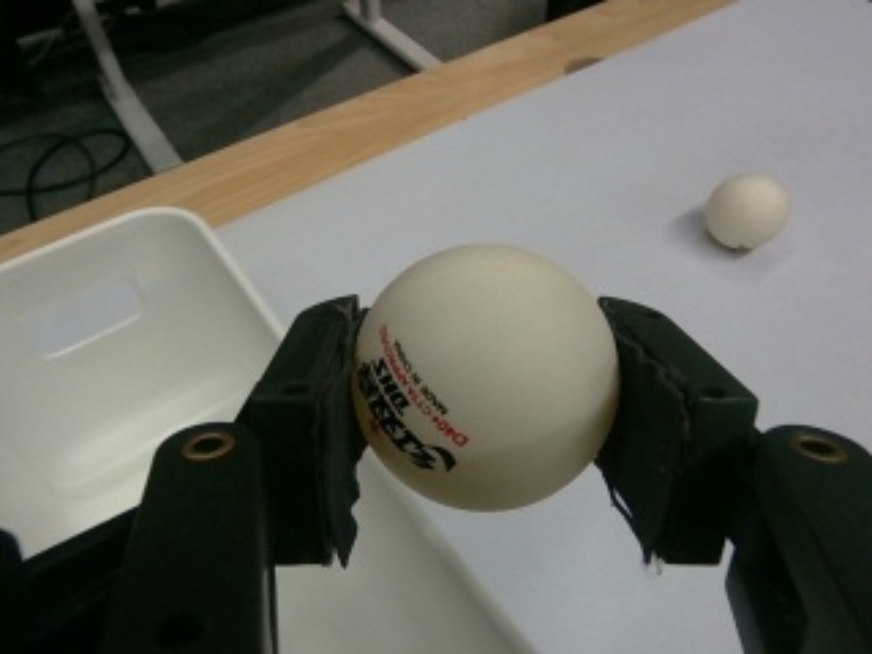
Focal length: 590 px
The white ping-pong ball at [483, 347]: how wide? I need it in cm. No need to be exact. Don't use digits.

Four centimetres.

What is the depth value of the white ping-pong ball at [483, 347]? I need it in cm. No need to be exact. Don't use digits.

Eight centimetres.

